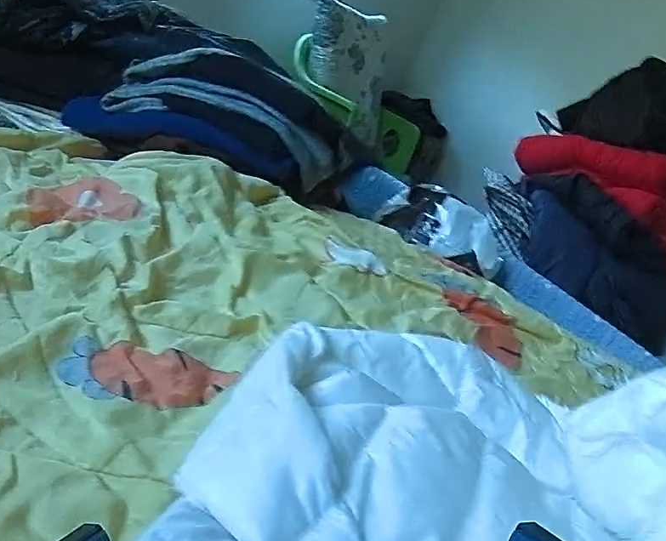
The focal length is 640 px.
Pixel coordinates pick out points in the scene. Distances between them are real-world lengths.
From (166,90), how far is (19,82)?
22.4 centimetres

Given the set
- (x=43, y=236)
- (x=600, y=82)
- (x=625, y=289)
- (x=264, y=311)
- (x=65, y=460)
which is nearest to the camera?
(x=65, y=460)

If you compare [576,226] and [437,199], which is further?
[576,226]

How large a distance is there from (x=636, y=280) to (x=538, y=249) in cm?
26.8

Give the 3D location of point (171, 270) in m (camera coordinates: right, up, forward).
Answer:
(-0.107, 0.002, 0.413)

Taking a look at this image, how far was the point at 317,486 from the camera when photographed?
0.216m

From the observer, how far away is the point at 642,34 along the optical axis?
2.155m

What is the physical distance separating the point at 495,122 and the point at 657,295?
128.5 cm

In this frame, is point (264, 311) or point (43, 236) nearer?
point (43, 236)

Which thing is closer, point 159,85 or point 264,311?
point 264,311

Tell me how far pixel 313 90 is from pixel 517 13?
3.677ft

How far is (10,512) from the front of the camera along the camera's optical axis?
19.0 centimetres

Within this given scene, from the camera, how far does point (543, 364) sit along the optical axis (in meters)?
0.583

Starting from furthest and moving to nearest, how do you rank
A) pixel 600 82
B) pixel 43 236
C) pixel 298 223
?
pixel 600 82 > pixel 298 223 > pixel 43 236

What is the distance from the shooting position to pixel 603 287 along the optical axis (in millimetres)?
1501

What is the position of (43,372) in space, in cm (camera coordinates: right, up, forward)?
(-13.1, -4.3, 26.5)

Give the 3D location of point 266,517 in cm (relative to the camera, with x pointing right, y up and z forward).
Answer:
(-2.2, -8.3, 20.3)

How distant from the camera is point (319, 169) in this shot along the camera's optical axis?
702 mm

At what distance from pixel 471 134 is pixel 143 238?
94.91 inches

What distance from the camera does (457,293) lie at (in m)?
0.632

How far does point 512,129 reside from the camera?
2.526 meters

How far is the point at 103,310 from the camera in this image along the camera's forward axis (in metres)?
0.327

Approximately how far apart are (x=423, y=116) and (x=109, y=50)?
79.27 inches
